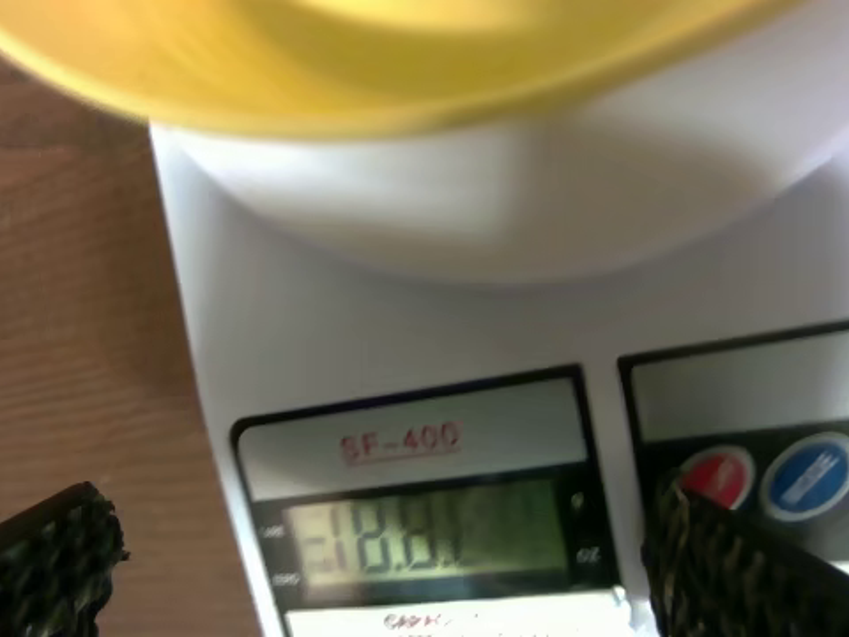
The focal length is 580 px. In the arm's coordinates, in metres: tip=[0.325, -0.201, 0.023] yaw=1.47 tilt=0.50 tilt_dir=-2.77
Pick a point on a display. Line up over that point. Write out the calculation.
Display: pixel (430, 529)
Where the gripper would land: (393, 500)
Offset right in the picture ≈ 0.008 m
Offset up in the picture ≈ -0.005 m
Picture right, in the arm's axes = (cos(yaw), sin(yaw)) = (cos(1.47), sin(1.47)) = (0.101, 0.995)
Picture up, in the arm's axes = (-sin(yaw), cos(yaw)) = (-0.995, 0.101)
Move = offset right * picture right + offset up * picture up = 0.008 * (0.101, 0.995) + (-0.005) * (-0.995, 0.101) = (0.006, 0.007) m
New position = tip + move = (0.325, -0.201) + (0.006, 0.007) = (0.331, -0.194) m
Length of the move = sqrt(0.006^2 + 0.007^2) = 0.009 m
Lined up already (within 0.02 m)? 0.009 < 0.02, so yes
